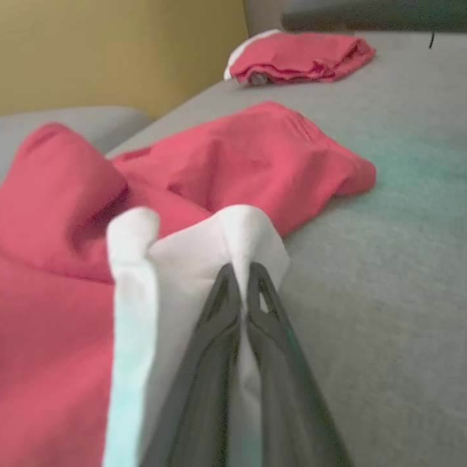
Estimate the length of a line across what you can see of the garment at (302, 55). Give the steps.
Actual size ≈ 19.2 cm
Edge pixels: (230, 58), (374, 53)
Apparent size = sqrt((374 - 230)^2 + (58 - 53)^2) = 144 px
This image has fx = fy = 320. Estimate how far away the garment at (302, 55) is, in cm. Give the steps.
Depth = focal length * actual size / apparent size = 320 * 19.2 / 144 = 42.7 cm
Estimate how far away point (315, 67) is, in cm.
37.8
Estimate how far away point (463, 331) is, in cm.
13.4
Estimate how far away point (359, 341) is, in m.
0.135
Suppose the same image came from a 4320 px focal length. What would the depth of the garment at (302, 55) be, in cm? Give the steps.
Depth = focal length * actual size / apparent size = 4320 * 19.2 / 144 = 576.0 cm
